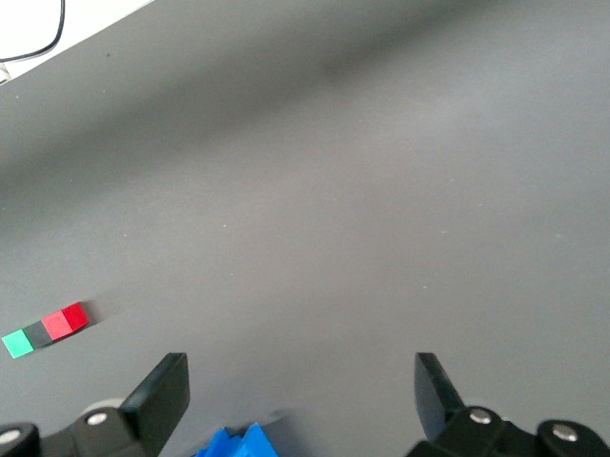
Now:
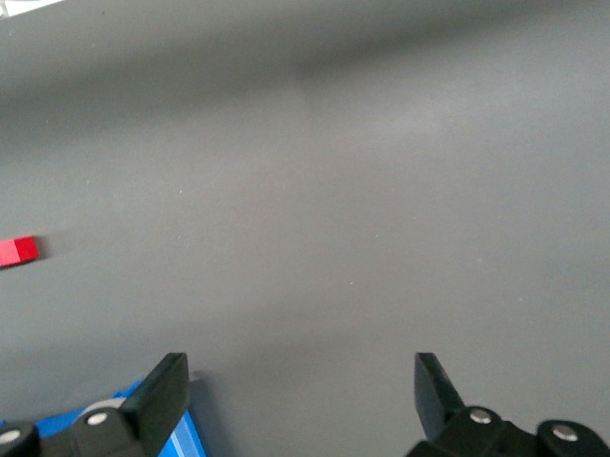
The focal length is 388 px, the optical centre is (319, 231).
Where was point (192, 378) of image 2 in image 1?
[273, 418]
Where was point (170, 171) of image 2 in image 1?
[209, 206]
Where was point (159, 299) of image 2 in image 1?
[223, 343]
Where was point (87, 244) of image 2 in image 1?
[137, 300]
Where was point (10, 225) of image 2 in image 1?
[53, 295]
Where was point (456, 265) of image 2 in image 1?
[534, 246]
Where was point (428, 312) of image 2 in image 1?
[513, 301]
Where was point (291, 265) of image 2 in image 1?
[356, 280]
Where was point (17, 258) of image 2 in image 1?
[69, 329]
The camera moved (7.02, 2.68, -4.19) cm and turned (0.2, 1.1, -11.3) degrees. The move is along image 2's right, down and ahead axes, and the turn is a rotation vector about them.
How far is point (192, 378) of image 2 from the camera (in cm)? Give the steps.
Match in image 1: (273, 418)
Lens distortion: small
Without the rotation = (273, 418) rotated by (-0.2, -1.1, 11.3) degrees = (229, 407)
Shift in x = 229 - 192 = 37 px
Pixels from centre = 229 - 319 = -90 px
Depth = (focal length * move right - pixels from centre * move ahead) / shift = (388 * 7.02 - (-90) * (-4.19)) / 37 = (2723.76 - 377.1) / 37 = 2346.66 / 37 = 63.4 cm
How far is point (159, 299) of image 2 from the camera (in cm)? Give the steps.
Match in image 1: (223, 343)
Lens distortion: small
Without the rotation = (223, 343) rotated by (-0.2, -1.1, 11.3) degrees = (195, 323)
Shift in x = 195 - 159 = 36 px
Pixels from centre = 195 - 319 = -124 px
Depth = (focal length * move right - pixels from centre * move ahead) / shift = (388 * 7.02 - (-124) * (-4.19)) / 36 = (2723.76 - 519.56) / 36 = 2204.2 / 36 = 61.2 cm
